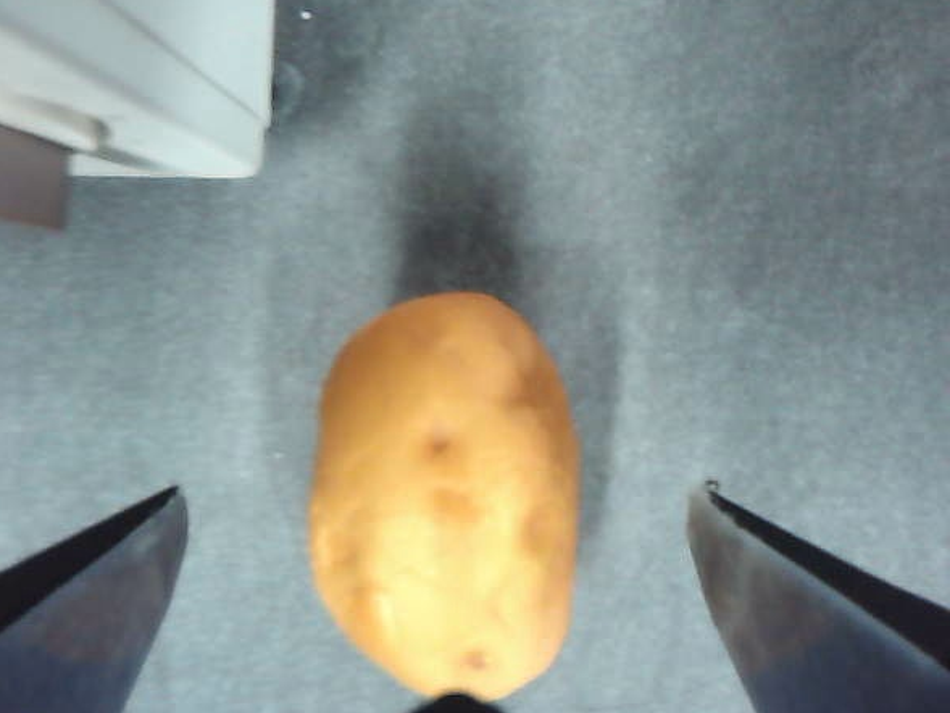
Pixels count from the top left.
The forward offset of the potato from the gripper's fingertips along the gripper's pointing direction is 1.4 centimetres.
